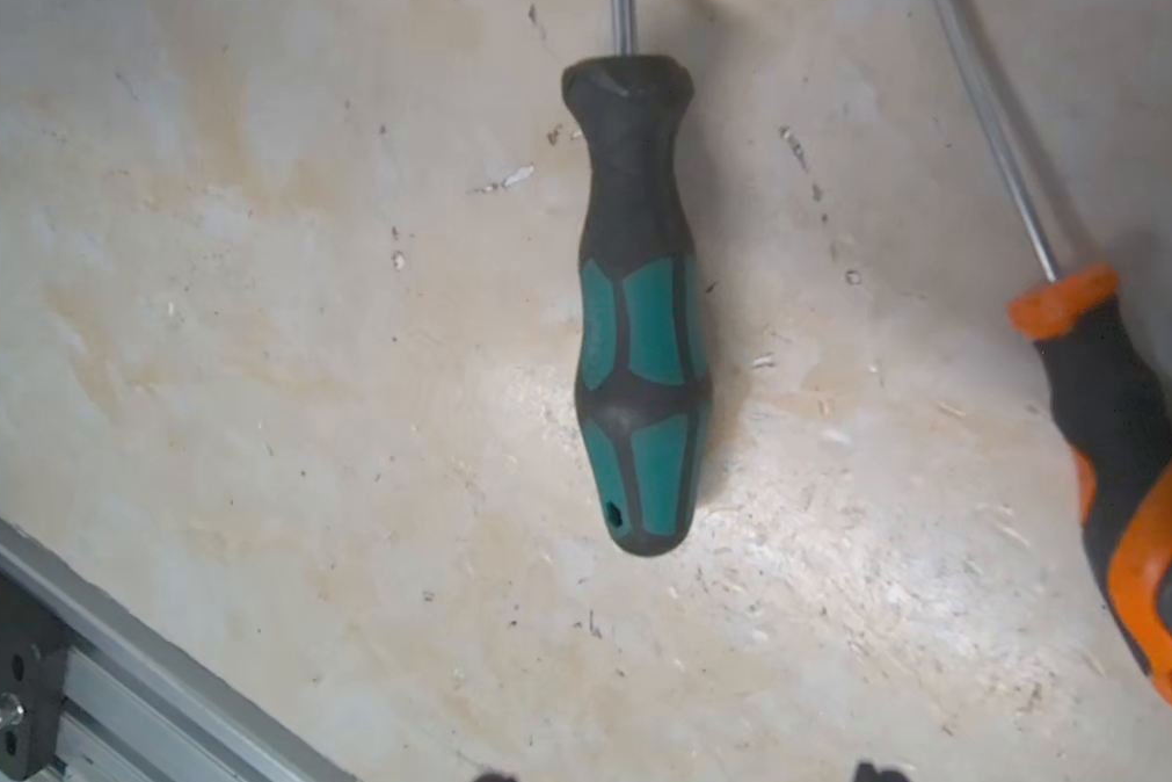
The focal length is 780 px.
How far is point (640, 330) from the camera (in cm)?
15.6
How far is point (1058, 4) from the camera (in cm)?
14.5
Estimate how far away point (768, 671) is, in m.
0.19
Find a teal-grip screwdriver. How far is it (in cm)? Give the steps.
Location: (640, 373)
Opposite edges: (562, 84), (690, 79)
Span in pixels = √((690 − 562)² + (84 − 79)²) = 128 px
Actual span ≈ 2.6 cm
Distance from the camera = focal length × actual span / span in pixels = 780 × 2.6 / 128 = 15.8 cm
